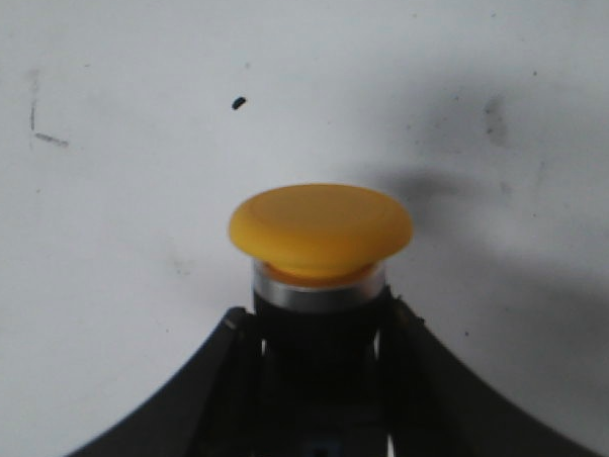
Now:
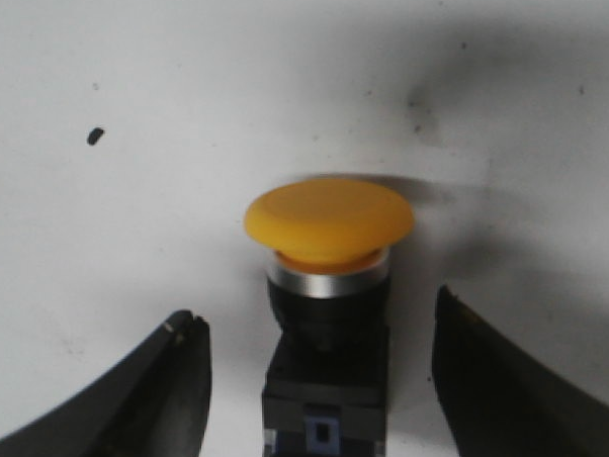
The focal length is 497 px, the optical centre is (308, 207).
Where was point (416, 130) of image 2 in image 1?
[488, 132]
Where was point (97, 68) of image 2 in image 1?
[250, 53]
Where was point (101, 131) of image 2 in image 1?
[243, 100]
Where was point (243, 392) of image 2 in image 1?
hidden
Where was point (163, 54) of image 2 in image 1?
[303, 49]
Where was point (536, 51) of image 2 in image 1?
[589, 85]
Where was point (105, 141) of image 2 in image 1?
[244, 108]
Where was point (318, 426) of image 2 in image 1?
moved
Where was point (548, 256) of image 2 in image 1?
[578, 244]
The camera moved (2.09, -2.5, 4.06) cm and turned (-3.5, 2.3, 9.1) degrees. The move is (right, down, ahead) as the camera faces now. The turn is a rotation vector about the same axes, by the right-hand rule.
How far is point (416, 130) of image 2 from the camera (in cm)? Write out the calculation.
In image 1: (488, 132)
Lens distortion: small
Without the rotation = (488, 132) rotated by (3.5, -2.3, -9.1) degrees = (452, 76)
Disparity in y = 76 - 130 = -54 px
Pixels from centre = 76 - 207 = -131 px
Depth = (focal length * move down - pixels from centre * move ahead) / disparity = (497 * (-2.5) - (-131) * 4.06) / (-54) = (-1242.5 - (-531.86)) / (-54) = -710.64 / (-54) = 13.2 cm
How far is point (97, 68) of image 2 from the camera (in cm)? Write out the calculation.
In image 1: (250, 53)
Lens distortion: small
Without the rotation = (250, 53) rotated by (3.5, -2.3, -9.1) degrees = (202, 31)
Disparity in x = 202 - 97 = 105 px
Pixels from centre = 202 - 308 = -106 px
Depth = (focal length * move right - pixels from centre * move ahead) / disparity = (497 * 2.09 - (-106) * 4.06) / 105 = (1038.73 - (-430.36)) / 105 = 1469.09 / 105 = 14.0 cm
